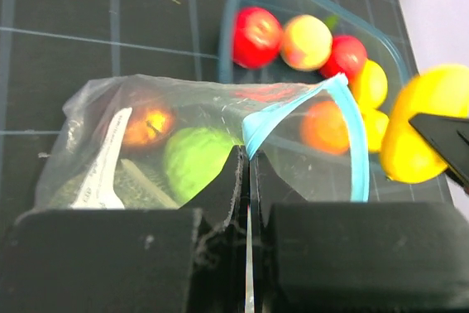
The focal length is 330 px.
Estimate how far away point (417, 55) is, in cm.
82.1
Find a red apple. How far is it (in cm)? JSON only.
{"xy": [258, 35], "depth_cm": 41.4}
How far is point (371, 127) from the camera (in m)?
0.508
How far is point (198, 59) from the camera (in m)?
0.440
